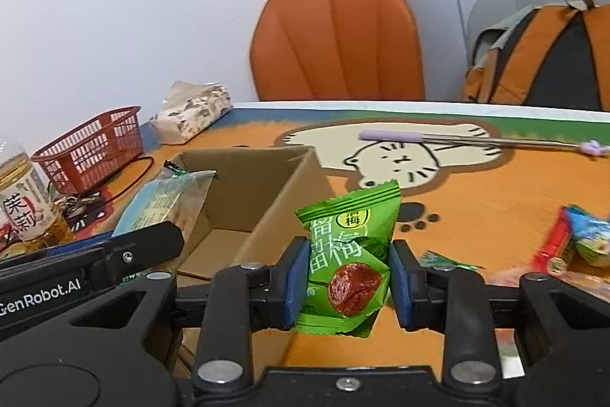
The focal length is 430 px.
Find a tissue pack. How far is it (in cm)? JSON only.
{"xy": [192, 110], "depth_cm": 73.1}
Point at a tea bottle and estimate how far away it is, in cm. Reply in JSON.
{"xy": [22, 188], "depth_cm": 38.2}
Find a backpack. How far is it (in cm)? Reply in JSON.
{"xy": [561, 58], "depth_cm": 69.8}
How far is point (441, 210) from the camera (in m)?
0.400
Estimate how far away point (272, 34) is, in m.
1.180
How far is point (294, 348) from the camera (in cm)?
29.4
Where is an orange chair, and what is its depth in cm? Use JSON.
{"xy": [336, 37], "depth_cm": 119.4}
